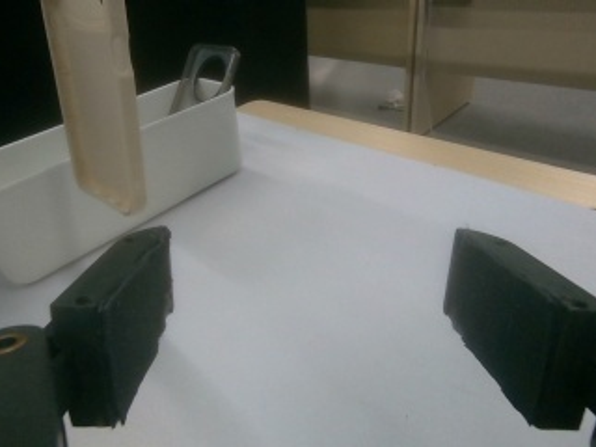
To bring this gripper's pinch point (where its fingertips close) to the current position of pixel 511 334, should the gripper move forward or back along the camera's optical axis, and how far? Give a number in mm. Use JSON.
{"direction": "back", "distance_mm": 34}

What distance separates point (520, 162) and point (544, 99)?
211.6 cm

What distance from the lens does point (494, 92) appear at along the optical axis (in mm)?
2357

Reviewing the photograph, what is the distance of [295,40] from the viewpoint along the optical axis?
1405mm

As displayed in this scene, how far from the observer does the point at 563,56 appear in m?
1.438

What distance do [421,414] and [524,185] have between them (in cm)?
30.1

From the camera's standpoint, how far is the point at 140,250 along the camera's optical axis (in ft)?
0.272

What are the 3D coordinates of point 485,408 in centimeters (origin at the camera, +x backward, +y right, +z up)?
(-22.9, 10.3, -10.2)

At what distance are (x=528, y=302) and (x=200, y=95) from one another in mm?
454

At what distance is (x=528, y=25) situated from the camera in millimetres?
1446

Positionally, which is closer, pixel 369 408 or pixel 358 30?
pixel 369 408

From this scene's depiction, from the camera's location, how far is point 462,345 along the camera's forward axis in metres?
0.262

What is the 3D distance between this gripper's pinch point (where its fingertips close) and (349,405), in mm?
161

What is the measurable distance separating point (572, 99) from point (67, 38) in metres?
2.536

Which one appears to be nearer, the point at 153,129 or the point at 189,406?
the point at 189,406

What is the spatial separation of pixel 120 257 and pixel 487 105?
8.151 ft

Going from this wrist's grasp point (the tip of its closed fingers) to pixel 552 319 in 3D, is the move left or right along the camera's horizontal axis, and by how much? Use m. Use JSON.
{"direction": "right", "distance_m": 0.040}

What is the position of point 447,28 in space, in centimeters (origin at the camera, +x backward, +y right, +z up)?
(-161.2, 58.3, 76.2)

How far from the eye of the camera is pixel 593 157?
1709 millimetres

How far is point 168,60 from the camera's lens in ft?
3.433

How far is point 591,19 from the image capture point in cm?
133.8

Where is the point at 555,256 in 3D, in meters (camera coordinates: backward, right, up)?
(-0.318, 0.195, -0.025)

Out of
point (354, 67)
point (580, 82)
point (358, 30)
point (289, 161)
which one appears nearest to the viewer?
point (289, 161)

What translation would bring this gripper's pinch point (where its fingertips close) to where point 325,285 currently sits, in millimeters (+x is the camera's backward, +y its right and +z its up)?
(-202, 18, -42)

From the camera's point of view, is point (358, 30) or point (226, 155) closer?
point (226, 155)

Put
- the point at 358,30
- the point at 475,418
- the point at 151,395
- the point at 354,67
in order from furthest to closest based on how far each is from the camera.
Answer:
the point at 354,67, the point at 358,30, the point at 151,395, the point at 475,418

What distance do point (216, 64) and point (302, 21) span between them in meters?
1.081
